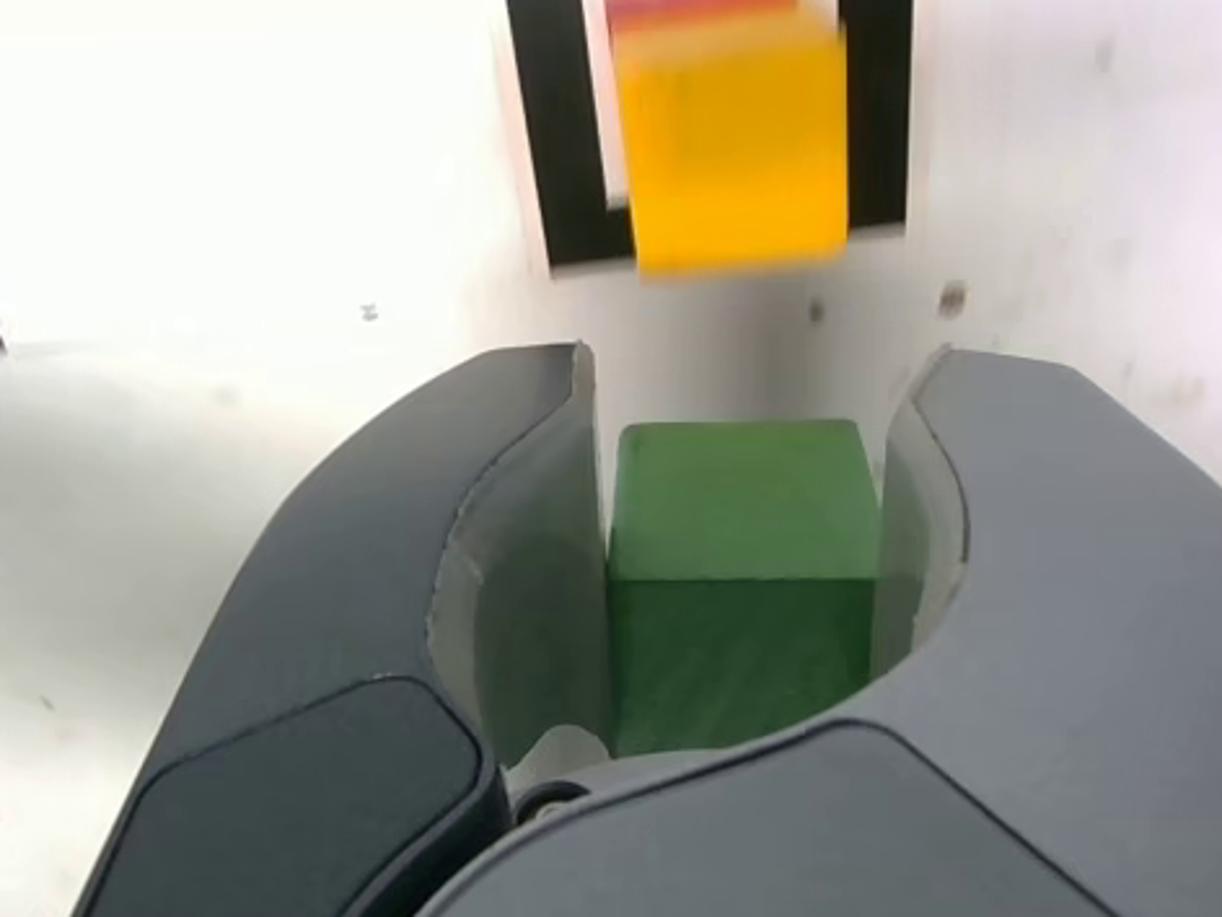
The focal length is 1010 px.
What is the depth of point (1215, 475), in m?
0.32
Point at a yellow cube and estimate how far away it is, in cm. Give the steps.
Location: (736, 148)
Edges: (725, 13), (750, 263)
Span in the image = sqrt((750 - 725)^2 + (263 - 13)^2) = 251 px
True span ≈ 4.9 cm
Distance from the camera = focal length * true span / span in the image = 1010 * 4.9 / 251 = 19.7 cm
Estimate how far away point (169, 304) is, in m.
0.28
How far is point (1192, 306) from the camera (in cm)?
28.6
